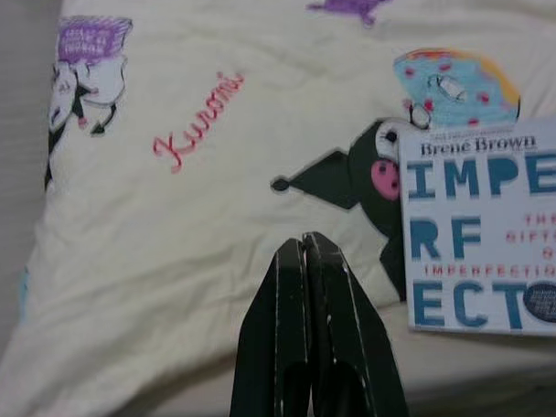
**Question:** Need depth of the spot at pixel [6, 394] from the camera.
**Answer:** The depth of the spot at pixel [6, 394] is 31.6 cm.

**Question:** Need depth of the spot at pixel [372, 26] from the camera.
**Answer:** The depth of the spot at pixel [372, 26] is 46.7 cm.

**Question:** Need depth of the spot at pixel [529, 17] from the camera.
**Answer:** The depth of the spot at pixel [529, 17] is 45.8 cm.

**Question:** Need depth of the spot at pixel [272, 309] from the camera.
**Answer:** The depth of the spot at pixel [272, 309] is 7.7 cm.

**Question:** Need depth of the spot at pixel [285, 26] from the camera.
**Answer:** The depth of the spot at pixel [285, 26] is 47.2 cm.

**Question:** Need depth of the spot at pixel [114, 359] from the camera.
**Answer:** The depth of the spot at pixel [114, 359] is 30.5 cm.

